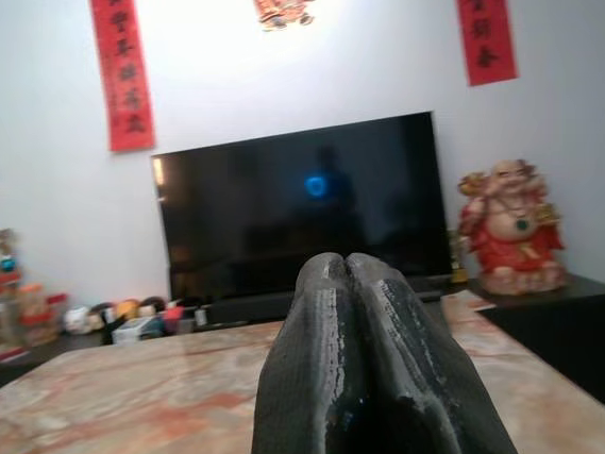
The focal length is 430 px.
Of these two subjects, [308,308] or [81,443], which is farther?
[81,443]

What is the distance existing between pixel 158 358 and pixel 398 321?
83.1 centimetres

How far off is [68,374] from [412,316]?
2.987 feet

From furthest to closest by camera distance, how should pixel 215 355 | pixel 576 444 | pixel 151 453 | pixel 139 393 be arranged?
pixel 215 355
pixel 139 393
pixel 151 453
pixel 576 444

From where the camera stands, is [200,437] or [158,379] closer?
[200,437]

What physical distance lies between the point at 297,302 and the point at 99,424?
0.60 m

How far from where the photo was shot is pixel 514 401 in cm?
46.2

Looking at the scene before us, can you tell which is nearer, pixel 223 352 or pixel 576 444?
pixel 576 444

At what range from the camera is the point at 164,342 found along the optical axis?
3.003 ft

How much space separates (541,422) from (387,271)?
43.2 centimetres

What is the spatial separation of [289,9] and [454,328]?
1445 millimetres

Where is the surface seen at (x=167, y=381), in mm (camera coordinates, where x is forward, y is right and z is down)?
(681, -212, 242)

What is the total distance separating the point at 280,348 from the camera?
71 millimetres

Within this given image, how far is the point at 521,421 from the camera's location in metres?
0.42

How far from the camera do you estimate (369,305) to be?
74mm

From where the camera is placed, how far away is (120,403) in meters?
0.62

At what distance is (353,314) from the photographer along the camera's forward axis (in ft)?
0.25

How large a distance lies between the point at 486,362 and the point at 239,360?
380 mm

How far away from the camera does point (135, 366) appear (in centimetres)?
79.3

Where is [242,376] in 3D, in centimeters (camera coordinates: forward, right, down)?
(64.3, -8.9, 22.2)

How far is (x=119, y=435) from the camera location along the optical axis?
0.52 metres

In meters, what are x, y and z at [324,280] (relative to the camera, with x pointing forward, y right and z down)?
(0.082, 0.004, 0.010)

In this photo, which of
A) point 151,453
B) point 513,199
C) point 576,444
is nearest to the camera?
point 576,444
